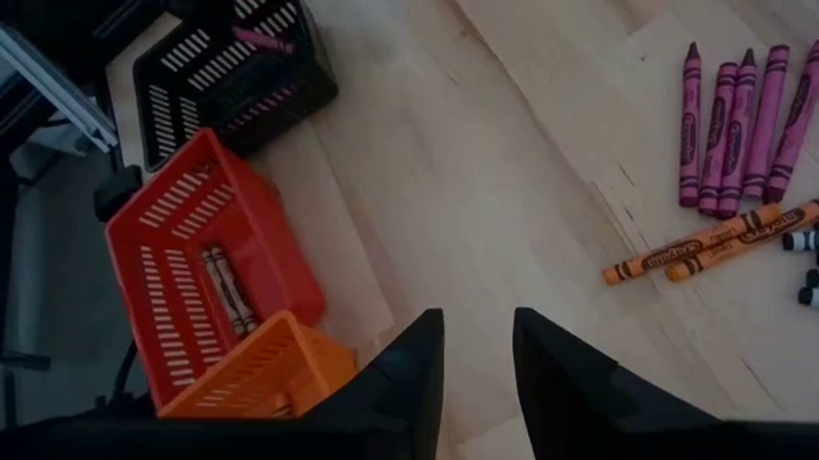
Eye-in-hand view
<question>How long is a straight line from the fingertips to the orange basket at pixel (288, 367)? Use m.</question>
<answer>0.201 m</answer>
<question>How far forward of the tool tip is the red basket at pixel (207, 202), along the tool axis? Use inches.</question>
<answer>9.0 in</answer>
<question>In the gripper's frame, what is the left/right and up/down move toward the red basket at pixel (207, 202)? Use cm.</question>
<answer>18.5 cm to the left / 3.1 cm down</answer>
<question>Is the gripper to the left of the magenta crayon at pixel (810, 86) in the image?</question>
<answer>yes</answer>
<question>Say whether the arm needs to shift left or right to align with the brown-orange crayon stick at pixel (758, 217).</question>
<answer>right</answer>
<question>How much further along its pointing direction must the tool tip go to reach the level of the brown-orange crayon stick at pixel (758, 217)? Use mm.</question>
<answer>100 mm</answer>
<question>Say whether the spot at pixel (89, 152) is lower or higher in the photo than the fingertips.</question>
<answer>higher</answer>
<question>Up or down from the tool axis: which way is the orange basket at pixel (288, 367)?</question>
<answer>down</answer>
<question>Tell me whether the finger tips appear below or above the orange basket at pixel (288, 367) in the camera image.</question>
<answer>above</answer>
